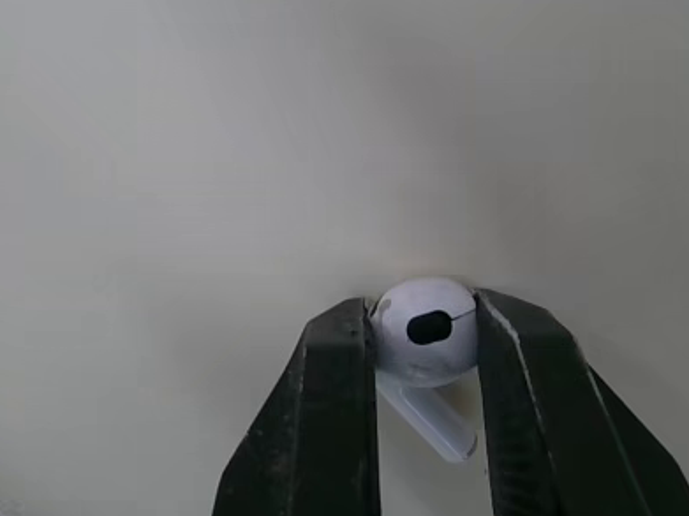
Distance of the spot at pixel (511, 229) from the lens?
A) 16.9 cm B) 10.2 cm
B) 10.2 cm
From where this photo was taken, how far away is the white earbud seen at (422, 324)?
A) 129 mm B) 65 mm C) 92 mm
C) 92 mm
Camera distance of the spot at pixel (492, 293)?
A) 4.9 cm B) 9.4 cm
B) 9.4 cm
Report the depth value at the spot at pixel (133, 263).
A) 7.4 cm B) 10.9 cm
B) 10.9 cm
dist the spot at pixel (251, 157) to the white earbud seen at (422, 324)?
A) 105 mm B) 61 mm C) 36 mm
C) 36 mm
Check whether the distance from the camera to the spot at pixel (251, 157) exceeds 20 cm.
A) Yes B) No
B) No
